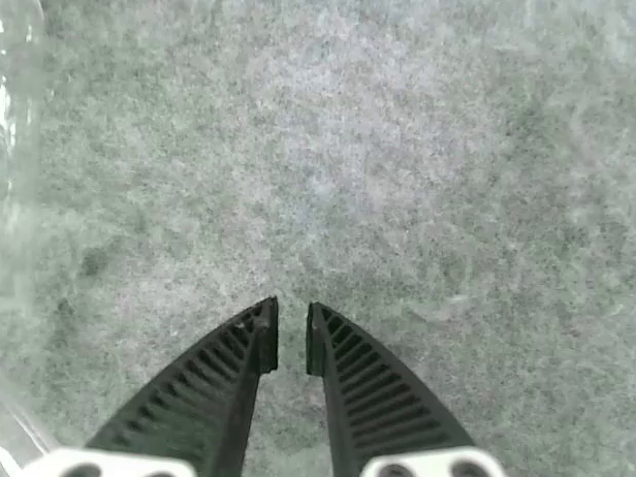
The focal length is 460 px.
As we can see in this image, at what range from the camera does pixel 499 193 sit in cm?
15.2

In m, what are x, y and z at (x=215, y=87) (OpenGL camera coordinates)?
(-0.034, 0.050, -0.154)

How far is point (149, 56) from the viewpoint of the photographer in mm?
155

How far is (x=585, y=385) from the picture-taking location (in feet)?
0.478

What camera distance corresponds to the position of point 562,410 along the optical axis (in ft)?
0.473

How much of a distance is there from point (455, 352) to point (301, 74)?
4.05 inches

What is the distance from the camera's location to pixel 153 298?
143mm

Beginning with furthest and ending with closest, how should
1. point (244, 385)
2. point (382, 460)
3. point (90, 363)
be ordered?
point (90, 363) > point (244, 385) > point (382, 460)

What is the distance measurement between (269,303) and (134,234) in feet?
0.169

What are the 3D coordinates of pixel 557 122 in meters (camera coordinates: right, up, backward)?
(0.079, 0.038, -0.153)

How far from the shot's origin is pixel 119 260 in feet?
0.473

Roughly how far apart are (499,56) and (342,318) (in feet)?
0.337

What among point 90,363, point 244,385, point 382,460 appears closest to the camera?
point 382,460

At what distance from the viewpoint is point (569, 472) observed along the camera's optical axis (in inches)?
5.57

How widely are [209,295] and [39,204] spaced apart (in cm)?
6.0

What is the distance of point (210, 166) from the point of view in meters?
0.150

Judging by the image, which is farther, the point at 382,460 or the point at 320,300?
the point at 320,300

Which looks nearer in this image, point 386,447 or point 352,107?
point 386,447

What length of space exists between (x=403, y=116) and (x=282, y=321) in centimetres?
7.7

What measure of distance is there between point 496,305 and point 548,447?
1.79 inches

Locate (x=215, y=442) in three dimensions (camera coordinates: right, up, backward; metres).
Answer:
(-0.018, -0.036, -0.083)

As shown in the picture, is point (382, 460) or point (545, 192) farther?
point (545, 192)

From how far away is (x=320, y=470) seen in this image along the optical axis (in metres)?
0.140
